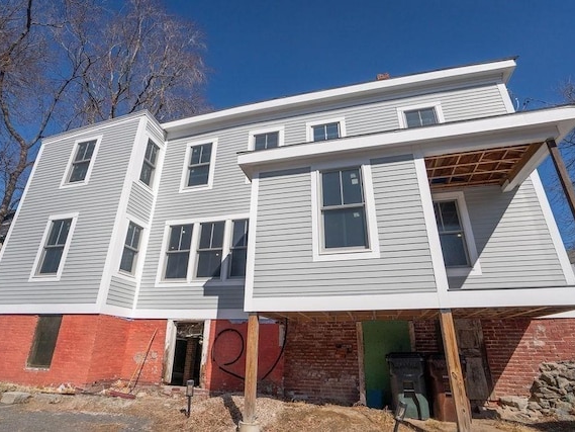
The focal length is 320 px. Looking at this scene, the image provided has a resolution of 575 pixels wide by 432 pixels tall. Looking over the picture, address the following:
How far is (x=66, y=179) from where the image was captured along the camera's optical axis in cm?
1069

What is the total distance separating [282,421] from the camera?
544 centimetres

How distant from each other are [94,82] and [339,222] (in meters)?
19.0

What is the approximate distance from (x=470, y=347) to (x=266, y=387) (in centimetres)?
473

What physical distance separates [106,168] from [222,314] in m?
6.11

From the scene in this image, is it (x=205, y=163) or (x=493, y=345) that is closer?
(x=493, y=345)

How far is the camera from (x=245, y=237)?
936cm

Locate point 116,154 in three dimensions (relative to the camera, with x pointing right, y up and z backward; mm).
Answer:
(-5596, 2018, -10366)

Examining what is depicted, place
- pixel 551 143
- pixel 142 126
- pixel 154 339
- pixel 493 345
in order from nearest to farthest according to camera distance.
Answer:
1. pixel 551 143
2. pixel 493 345
3. pixel 154 339
4. pixel 142 126

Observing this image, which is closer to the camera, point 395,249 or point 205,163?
point 395,249

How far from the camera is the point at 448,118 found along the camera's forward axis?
9.25 m

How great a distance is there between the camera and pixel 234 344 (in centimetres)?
820

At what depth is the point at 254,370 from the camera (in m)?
5.48

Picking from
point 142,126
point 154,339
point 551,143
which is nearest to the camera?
point 551,143

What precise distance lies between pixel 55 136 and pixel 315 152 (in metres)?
10.6

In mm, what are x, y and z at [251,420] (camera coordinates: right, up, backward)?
(-591, -3296, -5167)

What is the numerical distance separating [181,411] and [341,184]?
18.3ft

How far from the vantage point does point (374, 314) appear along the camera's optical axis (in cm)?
645

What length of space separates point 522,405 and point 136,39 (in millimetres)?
22904

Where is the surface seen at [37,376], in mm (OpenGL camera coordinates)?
(-6247, -4018, -7874)

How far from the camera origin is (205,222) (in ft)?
32.6

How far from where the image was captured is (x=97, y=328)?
309 inches

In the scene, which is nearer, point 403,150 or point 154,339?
point 403,150
